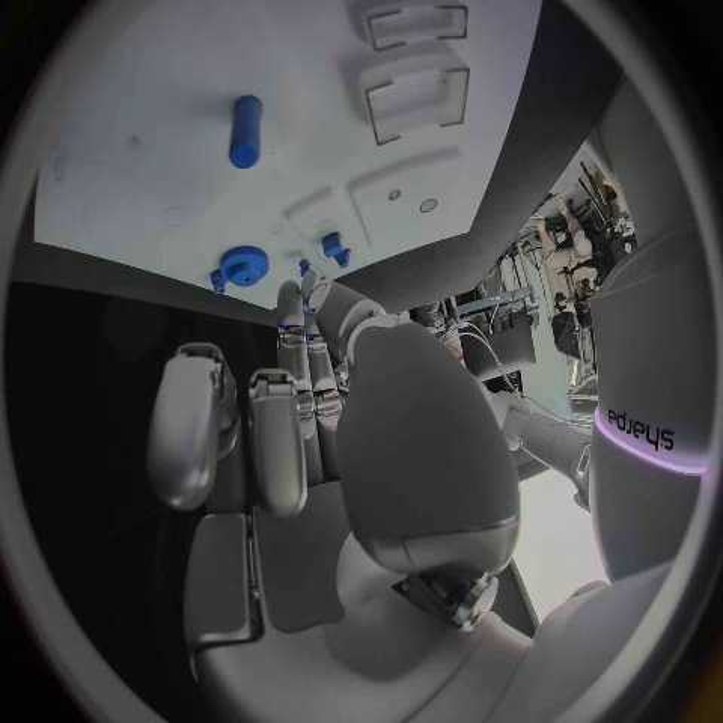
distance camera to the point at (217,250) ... 18 centimetres.
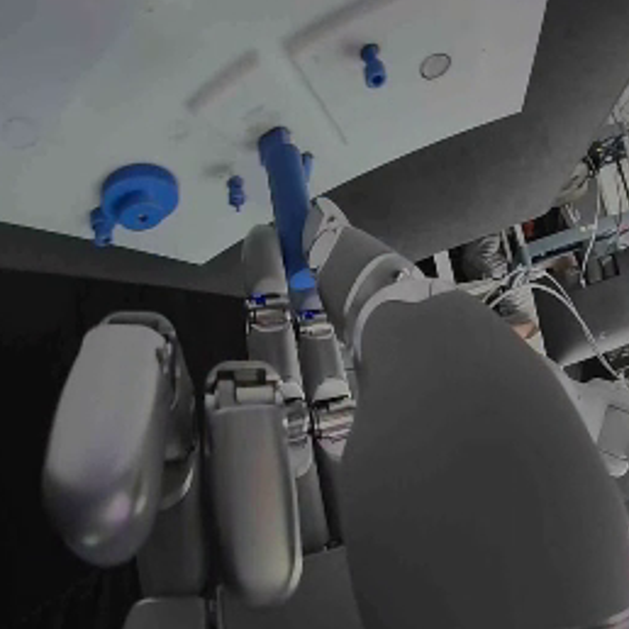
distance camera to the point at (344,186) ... 34 centimetres.
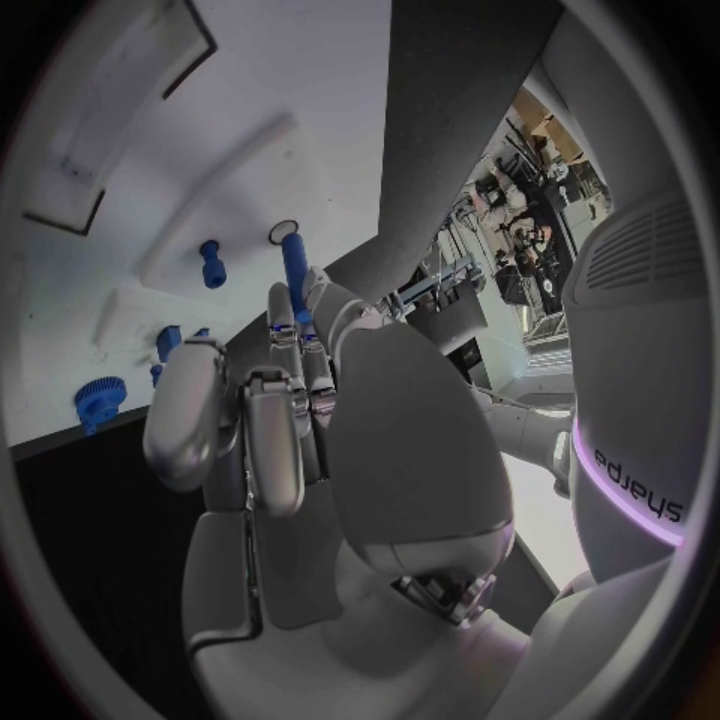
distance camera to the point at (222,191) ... 7 centimetres.
